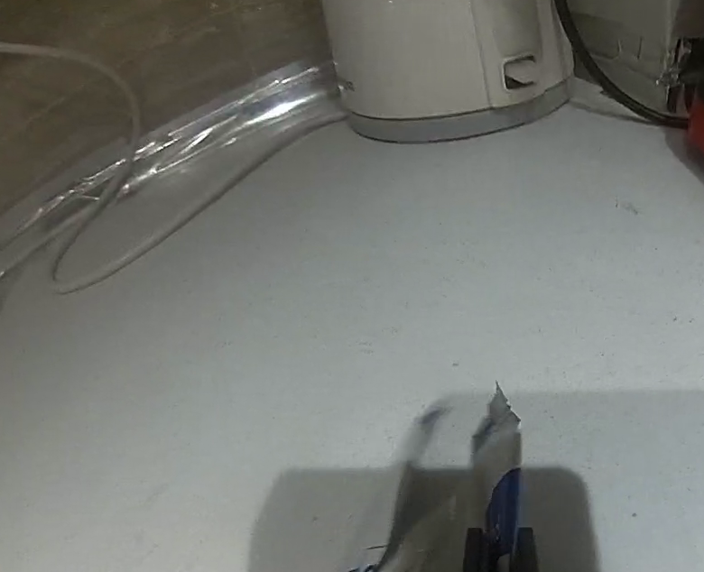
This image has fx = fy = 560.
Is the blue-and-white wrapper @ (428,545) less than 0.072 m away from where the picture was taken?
no
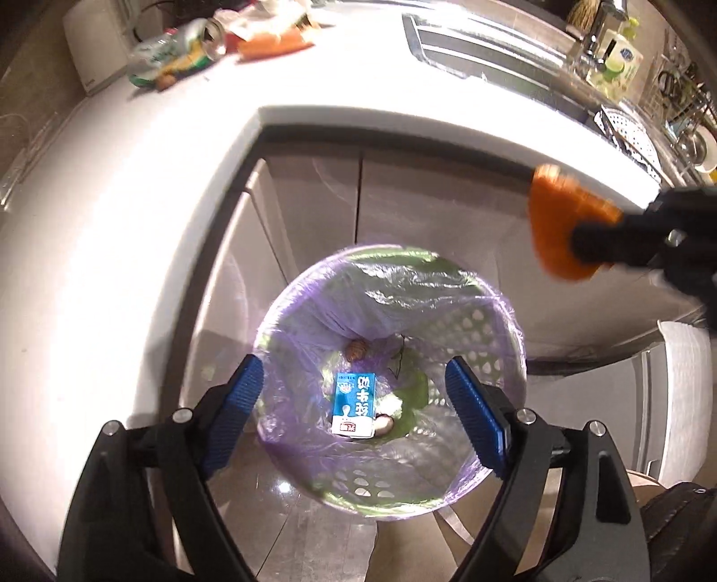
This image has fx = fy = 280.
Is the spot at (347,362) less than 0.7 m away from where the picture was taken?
yes
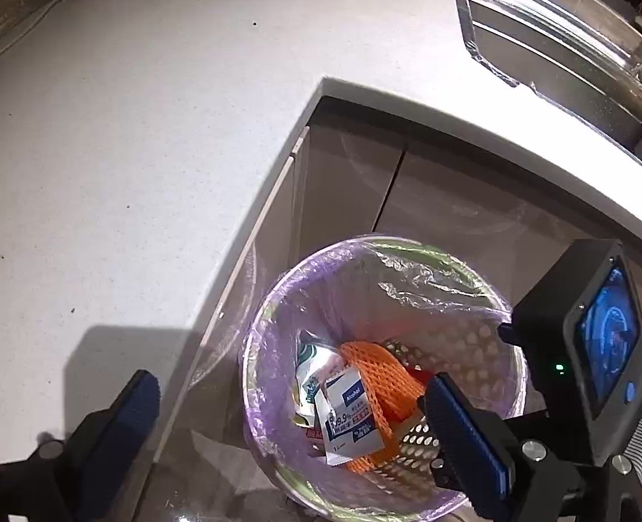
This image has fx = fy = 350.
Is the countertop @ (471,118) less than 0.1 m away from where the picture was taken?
no
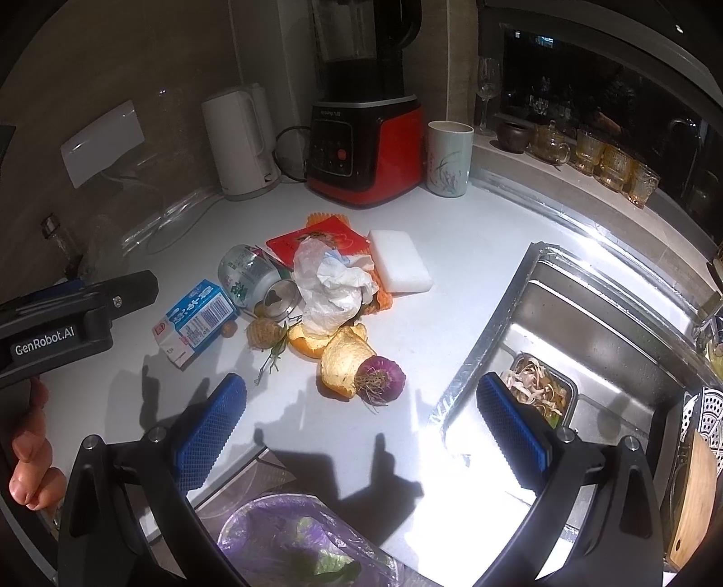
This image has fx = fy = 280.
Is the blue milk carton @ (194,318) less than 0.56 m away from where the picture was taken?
yes
